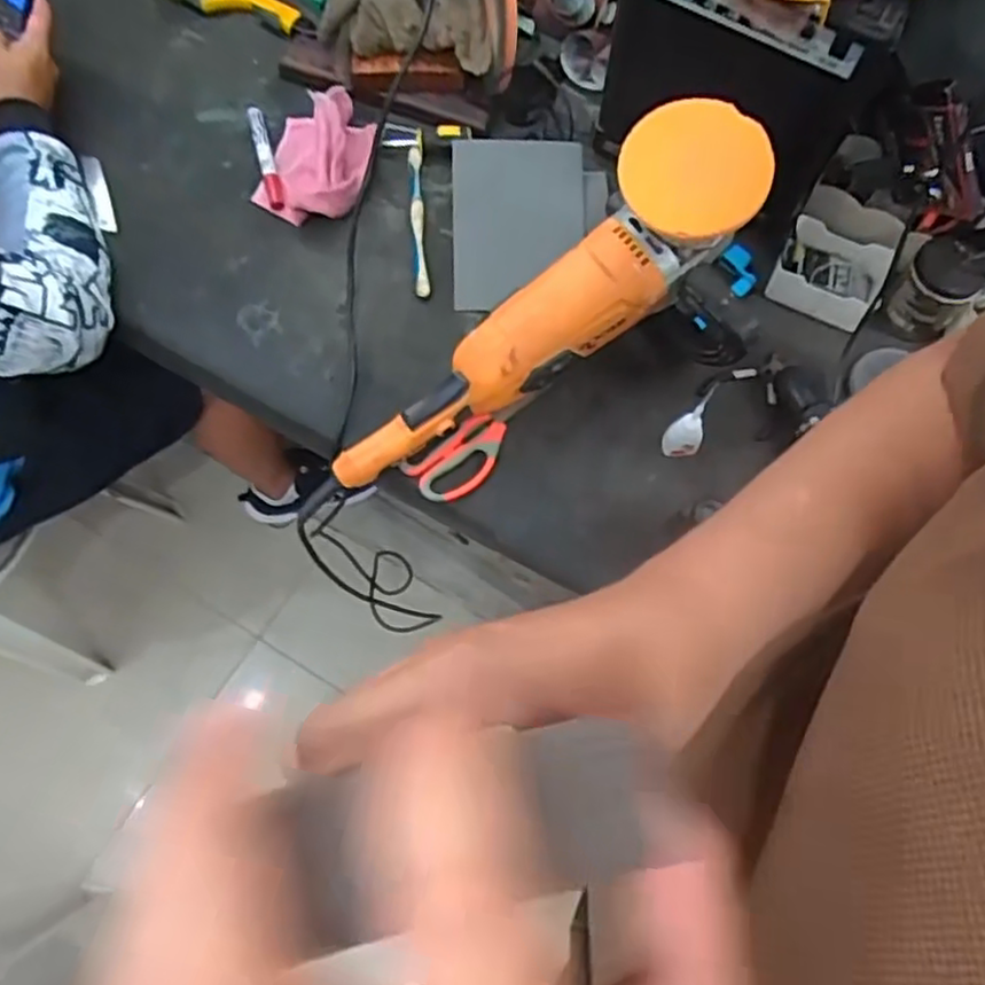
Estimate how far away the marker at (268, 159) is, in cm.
84.3
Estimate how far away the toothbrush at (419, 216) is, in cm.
82.5
